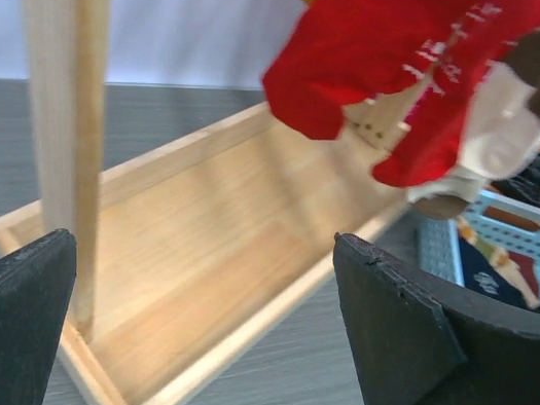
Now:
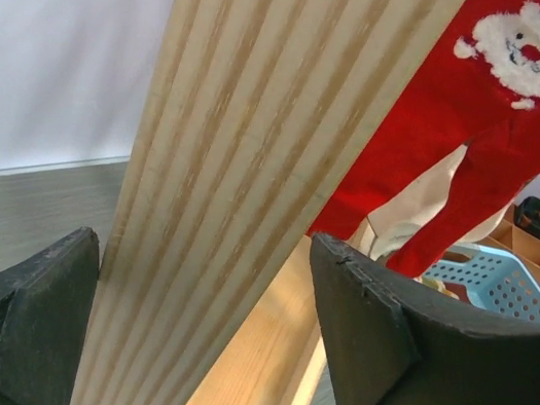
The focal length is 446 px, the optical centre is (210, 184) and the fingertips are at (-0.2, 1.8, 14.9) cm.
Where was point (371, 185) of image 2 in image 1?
[346, 78]
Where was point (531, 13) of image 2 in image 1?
out of view
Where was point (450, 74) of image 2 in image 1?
out of view
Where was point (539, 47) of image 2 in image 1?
out of view
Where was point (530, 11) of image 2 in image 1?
out of view
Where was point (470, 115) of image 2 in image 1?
[437, 1]
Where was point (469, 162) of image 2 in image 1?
[444, 57]
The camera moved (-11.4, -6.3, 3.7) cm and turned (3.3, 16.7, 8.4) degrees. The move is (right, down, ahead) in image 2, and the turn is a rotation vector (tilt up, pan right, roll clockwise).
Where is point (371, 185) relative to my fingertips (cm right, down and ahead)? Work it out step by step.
In image 1: (346, 78)
Lens distortion: small
With the camera's turn undone = (346, 78) rotated by (-3.3, -16.7, -8.4) degrees = (198, 100)
Shift in x = 198 - 371 = -173 px
Pixels from centre = 198 - 210 = -12 px
Depth = (focal length * move right - pixels from centre * move ahead) / shift = (446 * (-11.4) - (-12) * 3.7) / (-173) = (-5084.4 - (-44.4)) / (-173) = -5040 / (-173) = 29.1 cm
Right of the camera = (x - centre x) * depth / focal length = (371 - 210) * 29.1 / 446 = 10.5 cm
Down from the camera = (y - centre y) * depth / focal length = (185 - 184) * 29.1 / 446 = 0.1 cm
Offset = (right, down, depth) - fingertips = (10.5, 0.1, 29.1) - (-0.2, 1.8, 14.9) = (10.7, -1.7, 14.2) cm
Between the fingers? no
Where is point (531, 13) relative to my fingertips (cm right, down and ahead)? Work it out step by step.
In image 1: out of view, so can't triangulate
Depth ≈ 22.0 cm
Right of the camera ≈ 16.1 cm
Down from the camera ≈ -8.6 cm
Offset = (right, down, depth) - fingertips = (16.1, -8.6, 22.0) - (-0.2, 1.8, 14.9) = (16.3, -10.4, 7.1) cm
Between the fingers? no
